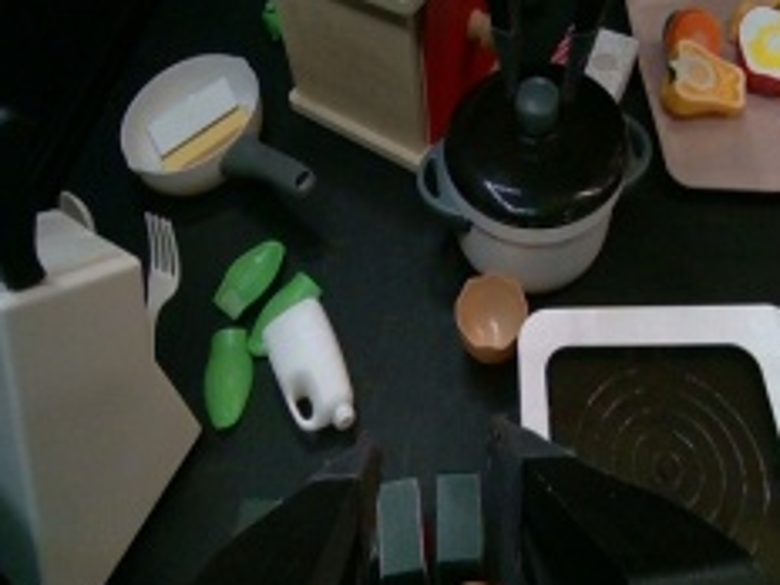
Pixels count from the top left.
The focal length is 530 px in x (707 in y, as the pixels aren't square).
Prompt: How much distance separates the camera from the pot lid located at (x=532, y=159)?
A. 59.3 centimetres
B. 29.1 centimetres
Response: B

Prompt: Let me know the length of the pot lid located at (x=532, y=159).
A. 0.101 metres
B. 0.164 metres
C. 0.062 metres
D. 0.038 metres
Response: A

